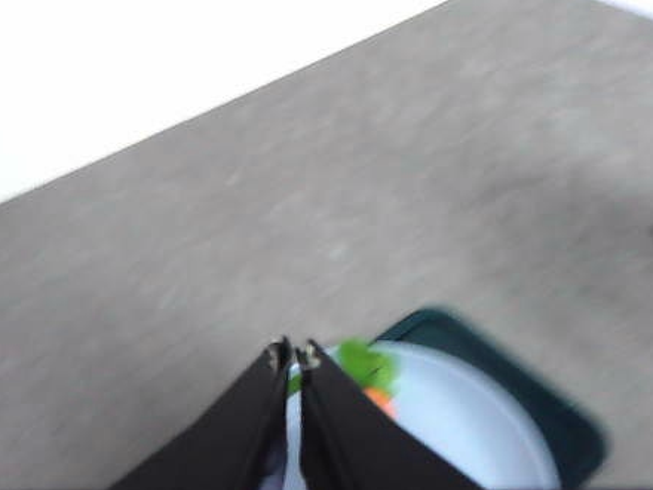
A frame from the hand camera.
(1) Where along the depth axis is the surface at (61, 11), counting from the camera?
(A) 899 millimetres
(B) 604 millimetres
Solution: (B) 604 millimetres
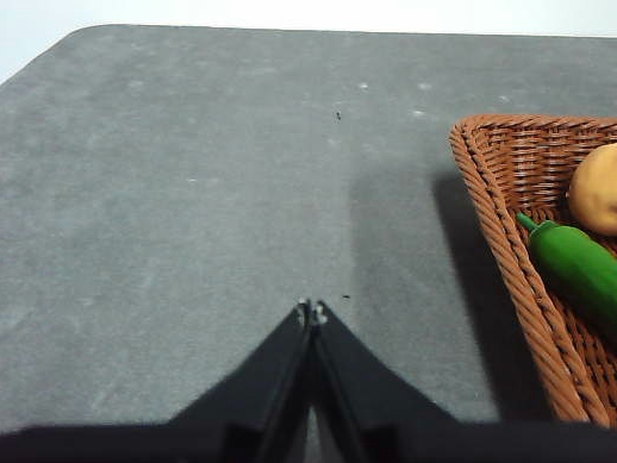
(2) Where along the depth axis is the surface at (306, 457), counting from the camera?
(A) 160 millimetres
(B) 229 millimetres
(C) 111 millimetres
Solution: (B) 229 millimetres
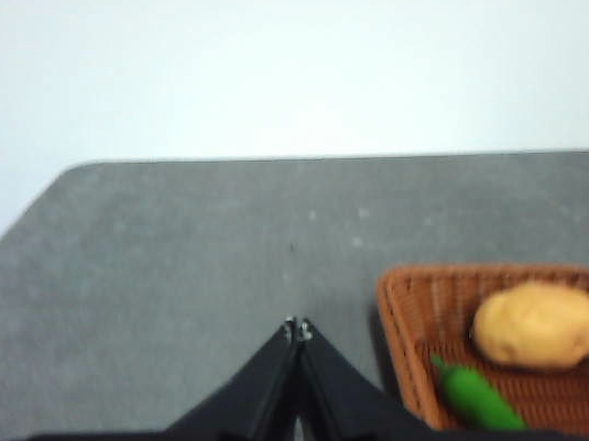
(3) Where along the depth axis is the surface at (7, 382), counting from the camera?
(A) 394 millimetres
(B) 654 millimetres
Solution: (A) 394 millimetres
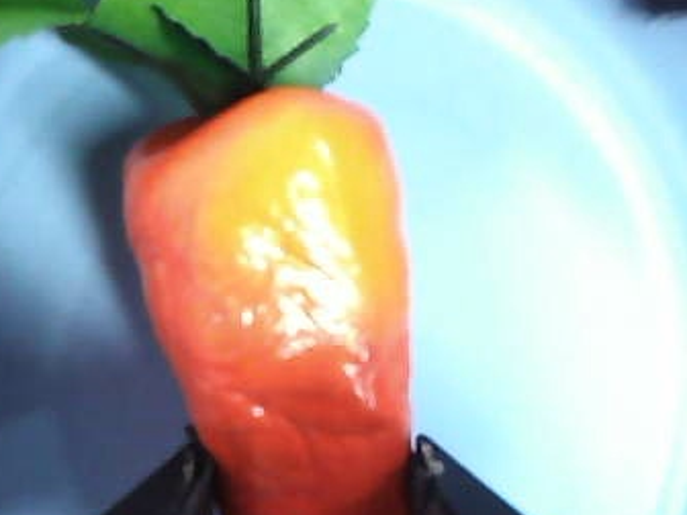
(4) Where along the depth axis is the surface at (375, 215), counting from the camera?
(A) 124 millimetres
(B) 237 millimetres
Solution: (A) 124 millimetres
